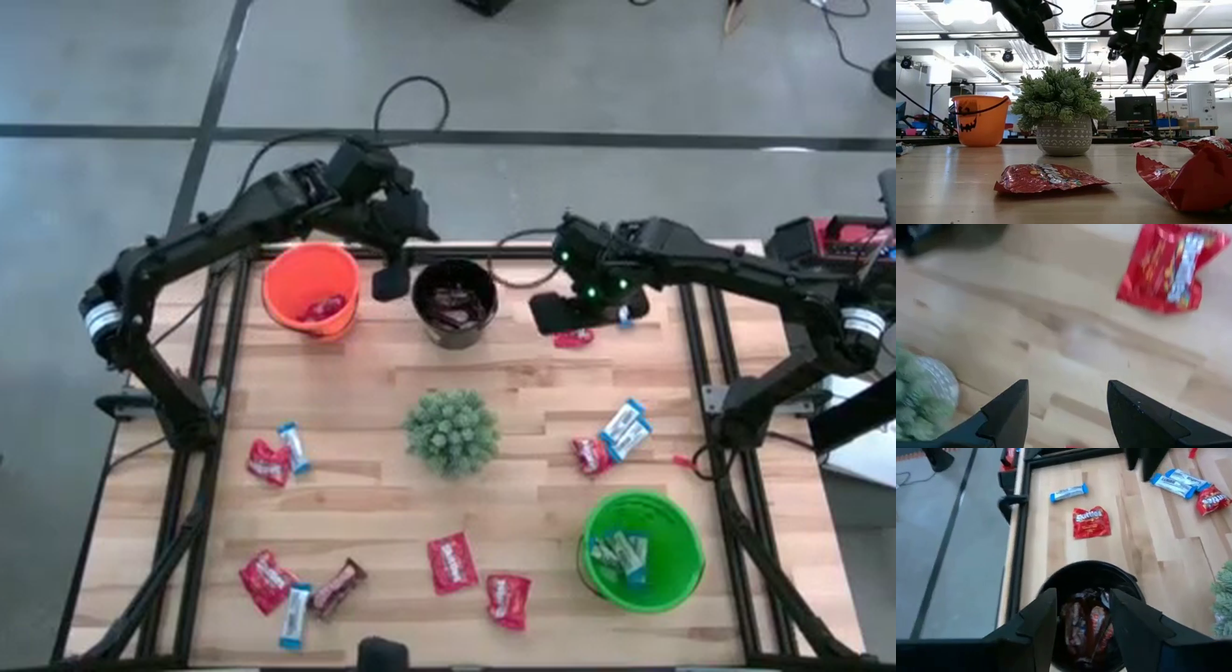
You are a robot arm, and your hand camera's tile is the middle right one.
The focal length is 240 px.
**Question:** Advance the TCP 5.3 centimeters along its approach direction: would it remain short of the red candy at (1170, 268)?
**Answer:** yep

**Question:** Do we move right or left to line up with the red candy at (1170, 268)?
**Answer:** right

